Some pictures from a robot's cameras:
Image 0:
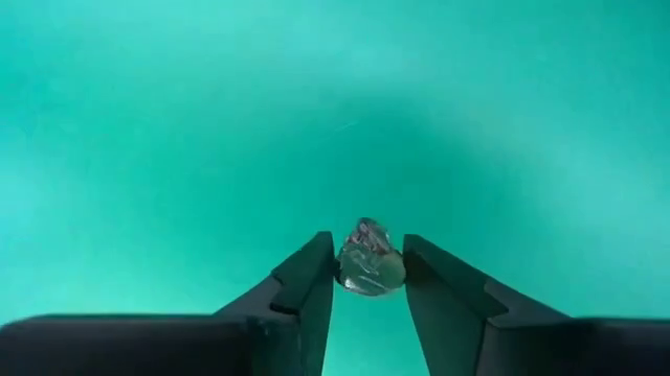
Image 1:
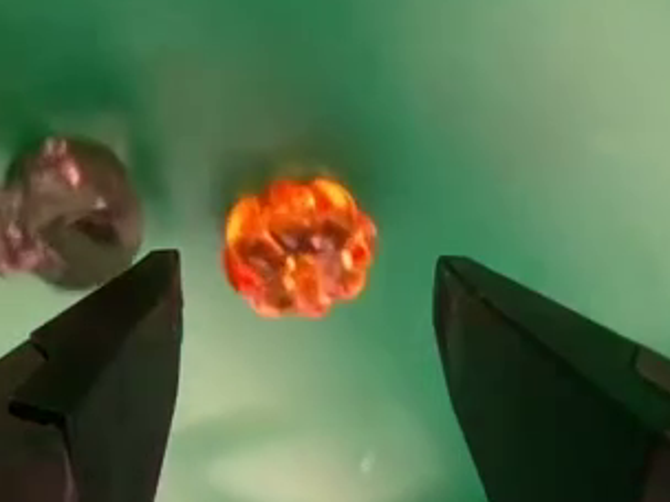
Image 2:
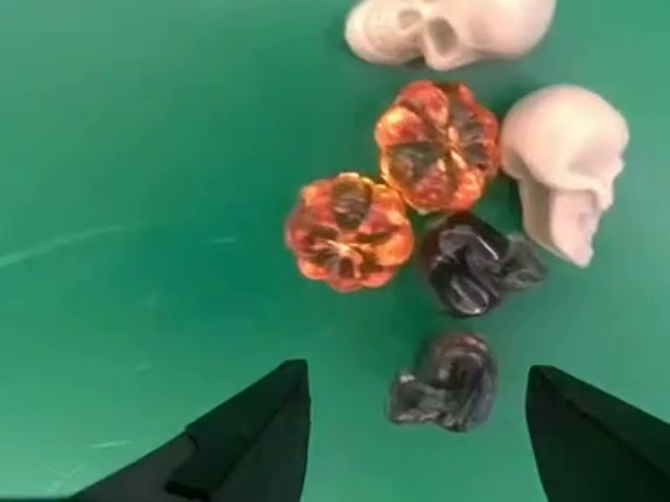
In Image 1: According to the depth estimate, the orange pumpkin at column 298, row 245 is 10.2 cm from the camera.
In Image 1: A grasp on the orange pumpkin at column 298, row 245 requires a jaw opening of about 2.3 cm.
